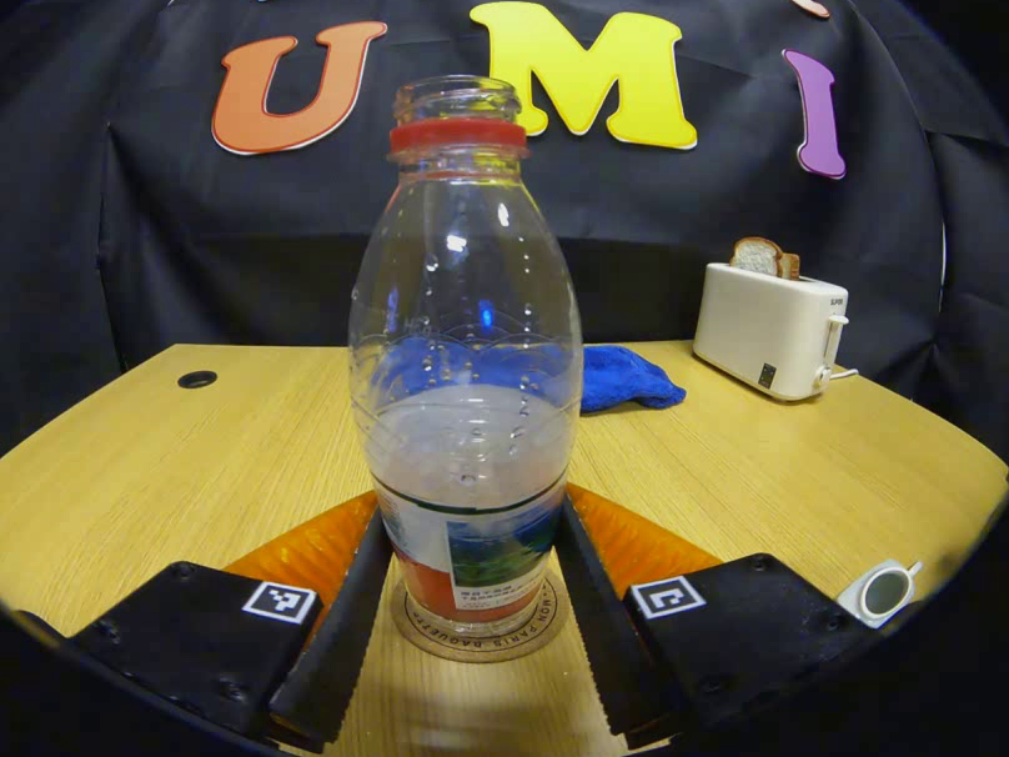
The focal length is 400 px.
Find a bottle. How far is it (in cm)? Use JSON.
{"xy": [465, 311], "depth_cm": 7.9}
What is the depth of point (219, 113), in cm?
43.8
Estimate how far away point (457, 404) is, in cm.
8.2
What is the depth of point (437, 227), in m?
0.08
